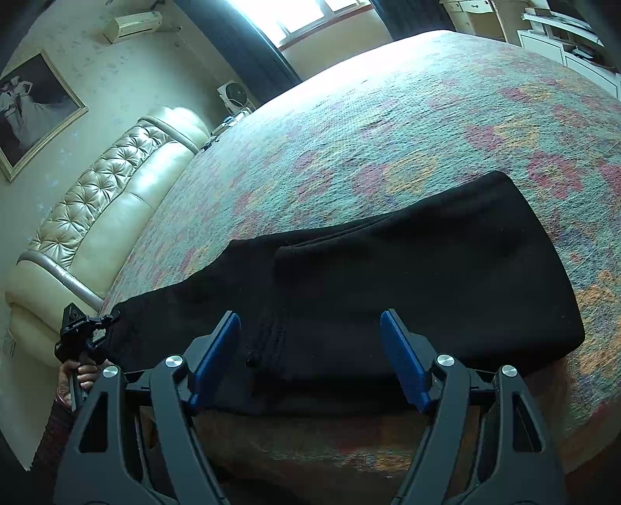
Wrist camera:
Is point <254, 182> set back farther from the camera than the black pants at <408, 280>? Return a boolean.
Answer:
true
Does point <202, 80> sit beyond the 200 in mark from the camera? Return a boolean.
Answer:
false
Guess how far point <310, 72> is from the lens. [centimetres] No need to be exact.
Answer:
222 cm
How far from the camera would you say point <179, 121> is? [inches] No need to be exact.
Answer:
56 in
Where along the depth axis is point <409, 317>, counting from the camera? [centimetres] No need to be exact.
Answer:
16 cm
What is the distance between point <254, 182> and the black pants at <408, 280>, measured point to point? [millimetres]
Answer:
484 mm
